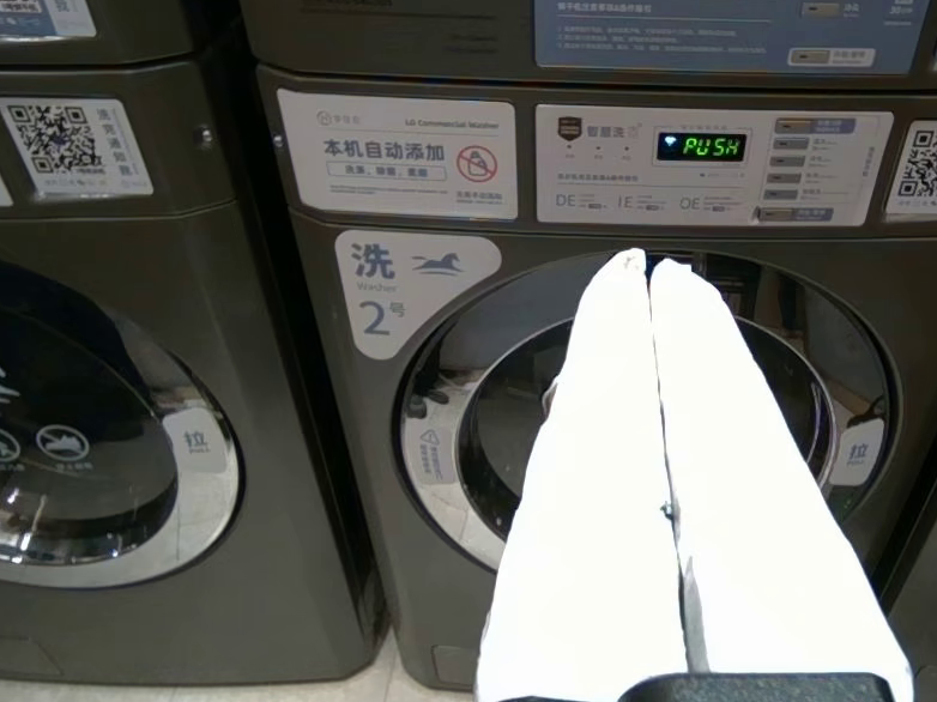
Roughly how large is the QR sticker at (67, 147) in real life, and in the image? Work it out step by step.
Real span ~ 9.5 cm
Endpoints: (17, 147), (138, 147)
Span in the image = 138 - 17 = 121 px
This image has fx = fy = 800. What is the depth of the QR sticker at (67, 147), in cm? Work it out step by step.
Distance from the camera = focal length * real span / span in the image = 800 * 9.5 / 121 = 62.8 cm
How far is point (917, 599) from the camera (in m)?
1.05
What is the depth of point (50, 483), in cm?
92.5
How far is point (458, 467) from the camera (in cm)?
87.8
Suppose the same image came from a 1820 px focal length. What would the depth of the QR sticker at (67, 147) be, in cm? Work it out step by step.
Distance from the camera = focal length * real span / span in the image = 1820 * 9.5 / 121 = 142.9 cm
